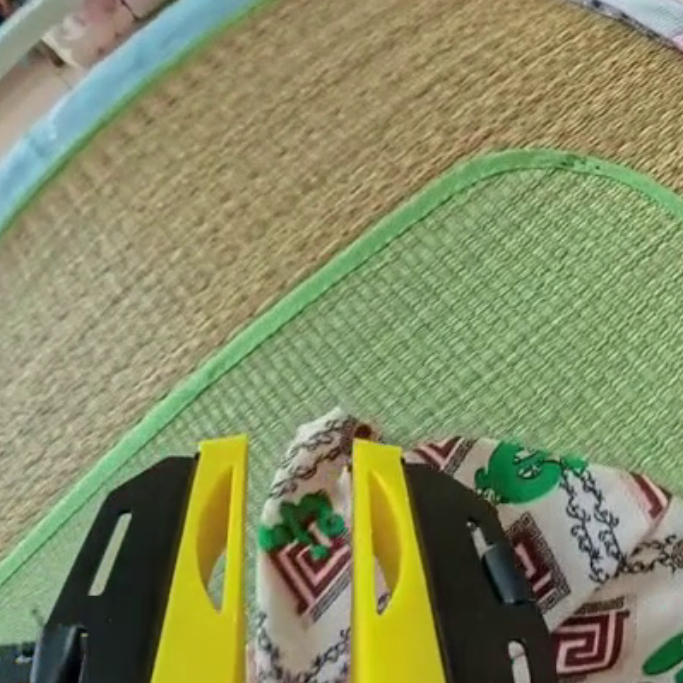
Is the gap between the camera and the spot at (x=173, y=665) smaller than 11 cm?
yep
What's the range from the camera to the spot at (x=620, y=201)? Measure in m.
0.226
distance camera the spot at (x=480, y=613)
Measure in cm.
7.1
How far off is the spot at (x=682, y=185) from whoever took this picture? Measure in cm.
22.4
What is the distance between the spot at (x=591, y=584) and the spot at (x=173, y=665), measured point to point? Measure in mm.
155
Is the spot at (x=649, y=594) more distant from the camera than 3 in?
yep
